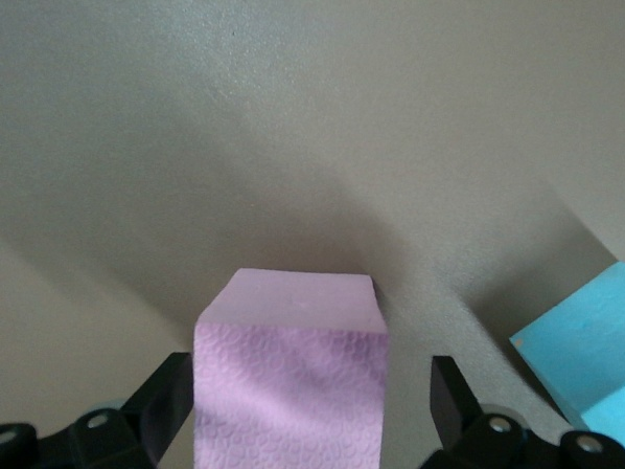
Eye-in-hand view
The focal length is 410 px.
Question: In the camera image, which way should you move to go from the deeper pink block at (291,343) toward the light blue block at (596,349), left or right?
Answer: Right

Question: Scanning the picture right to left like Arabic text, which would you reach first, the light blue block at (596,349) or the deeper pink block at (291,343)?
Answer: The light blue block

